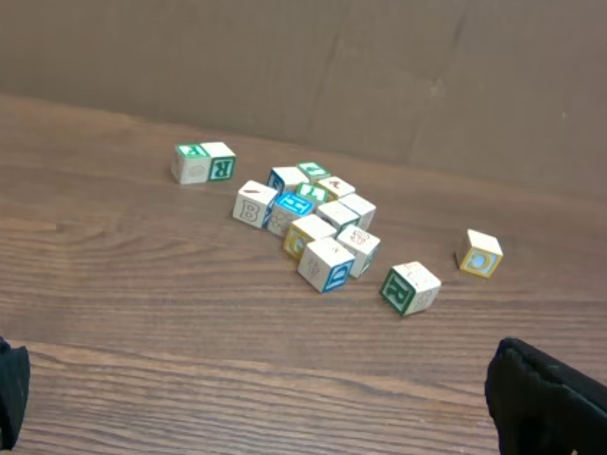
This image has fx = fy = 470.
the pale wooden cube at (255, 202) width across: 35 millimetres.
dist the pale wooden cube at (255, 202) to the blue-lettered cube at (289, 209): 32 millimetres.
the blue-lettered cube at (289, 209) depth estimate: 416 millimetres.
